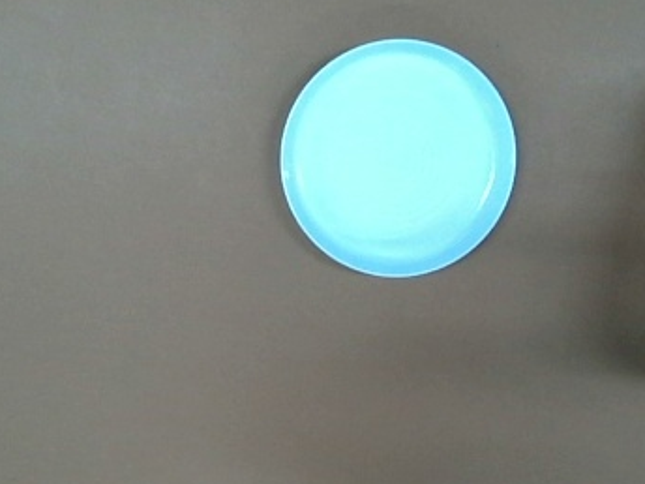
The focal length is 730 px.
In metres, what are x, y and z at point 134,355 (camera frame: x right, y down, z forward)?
(-0.162, 0.098, 0.621)

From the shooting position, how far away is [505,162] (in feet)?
1.915

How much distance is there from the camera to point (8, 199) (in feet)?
1.979

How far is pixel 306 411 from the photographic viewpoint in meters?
0.627

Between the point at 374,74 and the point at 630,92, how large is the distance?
0.687ft

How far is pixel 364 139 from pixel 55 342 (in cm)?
31.3

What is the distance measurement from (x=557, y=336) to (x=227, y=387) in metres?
0.287

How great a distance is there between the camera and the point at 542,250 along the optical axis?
0.608 m

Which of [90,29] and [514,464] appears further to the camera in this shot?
[514,464]

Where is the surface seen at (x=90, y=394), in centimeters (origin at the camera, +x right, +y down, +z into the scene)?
(-20.1, 13.3, 62.6)

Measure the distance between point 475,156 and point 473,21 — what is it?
0.349 ft

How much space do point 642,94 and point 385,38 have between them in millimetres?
213

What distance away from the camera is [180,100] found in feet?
1.943

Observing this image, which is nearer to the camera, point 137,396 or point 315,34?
point 315,34

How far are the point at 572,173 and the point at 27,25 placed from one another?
45.6 cm

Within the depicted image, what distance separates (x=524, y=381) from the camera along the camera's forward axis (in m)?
0.623

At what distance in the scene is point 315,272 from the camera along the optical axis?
0.611 metres

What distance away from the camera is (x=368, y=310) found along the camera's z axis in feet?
2.018

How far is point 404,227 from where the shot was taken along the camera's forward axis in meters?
0.598

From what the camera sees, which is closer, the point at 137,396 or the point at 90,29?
the point at 90,29

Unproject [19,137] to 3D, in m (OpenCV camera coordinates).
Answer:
(-0.247, -0.085, 0.597)
